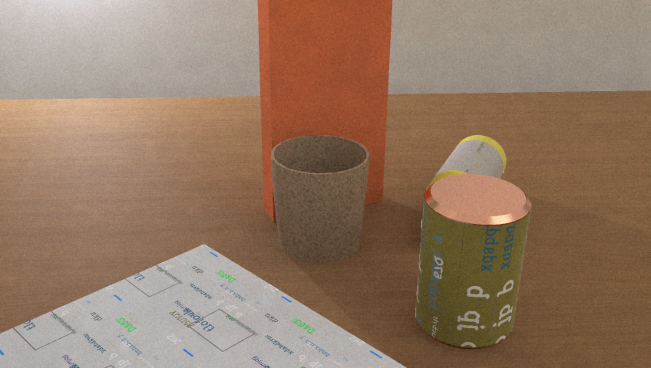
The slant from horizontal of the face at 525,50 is 90°.
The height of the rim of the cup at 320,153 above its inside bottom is 3.4 inches.
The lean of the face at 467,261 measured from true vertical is 0°.
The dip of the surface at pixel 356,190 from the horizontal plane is 87°.
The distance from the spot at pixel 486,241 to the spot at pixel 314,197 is 6.5 inches.
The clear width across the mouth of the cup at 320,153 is 3.1 inches.
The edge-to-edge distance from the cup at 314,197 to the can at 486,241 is 3.3 inches.
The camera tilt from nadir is 64°.
